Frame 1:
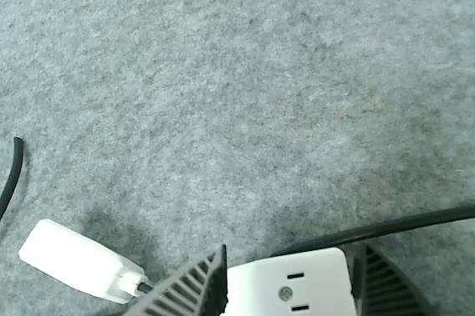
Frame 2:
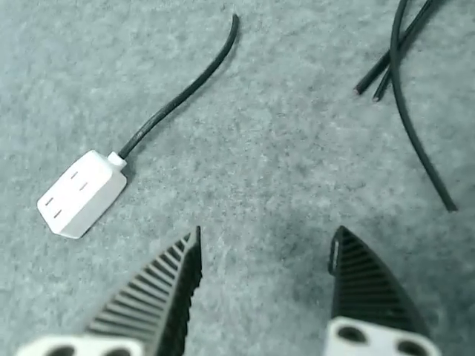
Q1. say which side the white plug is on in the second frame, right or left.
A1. left

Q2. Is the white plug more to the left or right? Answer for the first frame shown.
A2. left

